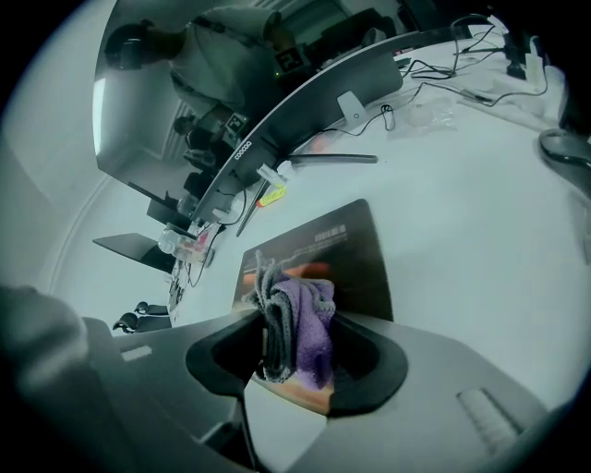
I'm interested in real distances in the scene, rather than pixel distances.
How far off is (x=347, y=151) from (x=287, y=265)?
0.195 metres

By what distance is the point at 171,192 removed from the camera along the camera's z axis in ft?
0.929

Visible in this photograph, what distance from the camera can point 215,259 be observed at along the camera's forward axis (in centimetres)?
40.9

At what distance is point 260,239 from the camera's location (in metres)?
0.253

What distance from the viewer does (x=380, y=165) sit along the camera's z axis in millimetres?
141

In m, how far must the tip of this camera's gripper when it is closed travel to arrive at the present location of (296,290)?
0.022

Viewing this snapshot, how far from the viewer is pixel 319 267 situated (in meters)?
0.140

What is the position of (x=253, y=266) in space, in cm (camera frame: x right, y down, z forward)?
(-7.2, 4.7, 22.7)

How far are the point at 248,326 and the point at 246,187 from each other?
0.396 meters

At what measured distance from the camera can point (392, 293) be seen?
8.7 centimetres

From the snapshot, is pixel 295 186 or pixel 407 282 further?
pixel 295 186

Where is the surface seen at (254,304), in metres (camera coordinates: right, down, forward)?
(-0.032, 0.050, 0.098)

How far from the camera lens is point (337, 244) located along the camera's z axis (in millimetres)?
138

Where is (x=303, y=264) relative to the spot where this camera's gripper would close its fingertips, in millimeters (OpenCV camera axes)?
(15, -24, 50)

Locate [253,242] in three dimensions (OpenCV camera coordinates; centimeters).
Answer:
(-8.5, 0.7, 26.8)

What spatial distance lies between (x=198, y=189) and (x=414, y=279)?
413mm

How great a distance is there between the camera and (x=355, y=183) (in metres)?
0.157

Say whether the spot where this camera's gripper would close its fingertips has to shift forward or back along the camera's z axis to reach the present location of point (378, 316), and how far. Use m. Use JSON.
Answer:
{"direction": "back", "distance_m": 0.021}

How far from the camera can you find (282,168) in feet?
0.856

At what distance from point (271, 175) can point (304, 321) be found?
10.46 inches

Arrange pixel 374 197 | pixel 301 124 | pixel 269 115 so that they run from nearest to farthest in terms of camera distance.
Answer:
1. pixel 374 197
2. pixel 269 115
3. pixel 301 124

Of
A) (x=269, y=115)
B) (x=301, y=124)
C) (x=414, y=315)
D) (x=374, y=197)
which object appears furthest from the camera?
(x=301, y=124)

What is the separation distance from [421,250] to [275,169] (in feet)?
0.967

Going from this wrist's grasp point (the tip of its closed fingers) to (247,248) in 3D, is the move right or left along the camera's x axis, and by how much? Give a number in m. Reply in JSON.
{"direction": "left", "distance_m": 0.095}

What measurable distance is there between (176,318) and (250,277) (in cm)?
79.6

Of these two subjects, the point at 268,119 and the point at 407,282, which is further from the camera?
the point at 268,119

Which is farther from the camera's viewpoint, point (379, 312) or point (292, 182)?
point (292, 182)
